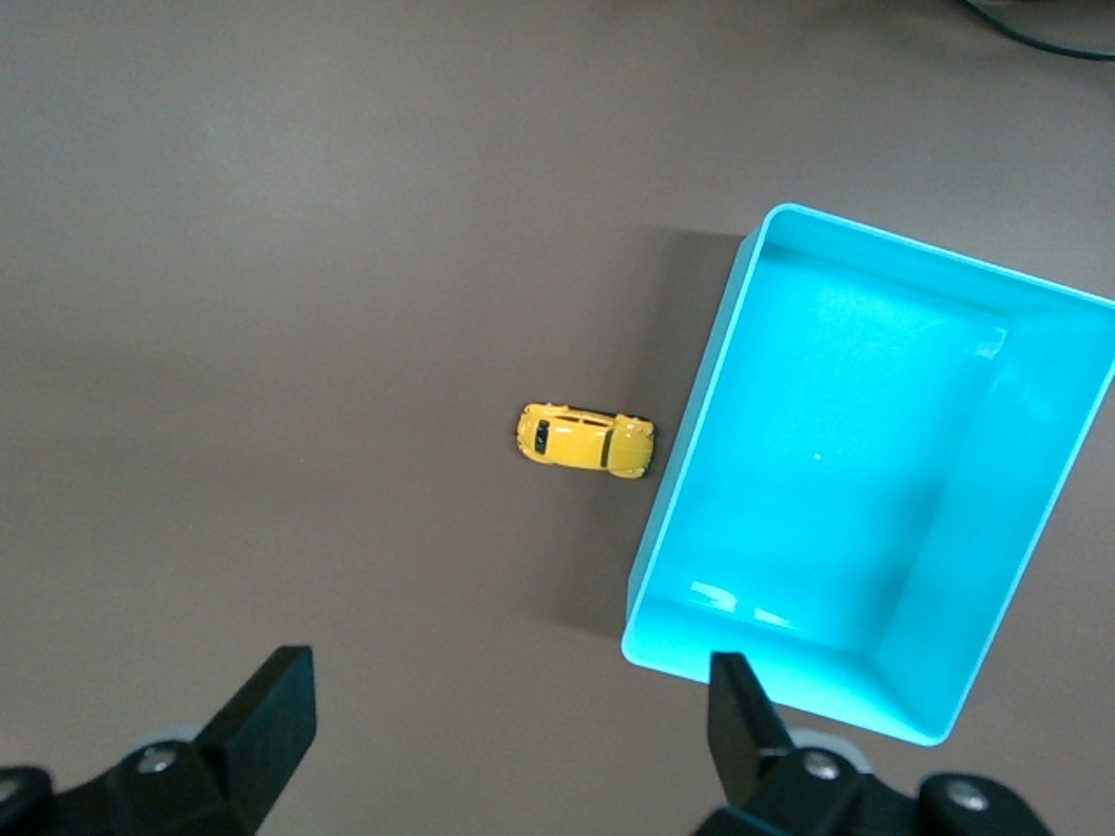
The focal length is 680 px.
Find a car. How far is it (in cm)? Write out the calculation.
Position in the image: (586, 443)
Opposite edges: (518, 427), (652, 451)
Size in pixels = √((652 - 518)² + (451 - 427)²) = 136 px
Physical size ≈ 10.5 cm
Depth = focal length · physical size / size in pixels = 680 · 10.5 / 136 = 52.5 cm
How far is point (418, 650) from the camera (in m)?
0.583
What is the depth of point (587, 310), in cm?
52.5
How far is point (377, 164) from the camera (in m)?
0.509
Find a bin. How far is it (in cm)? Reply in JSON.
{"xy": [873, 507], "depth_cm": 54.5}
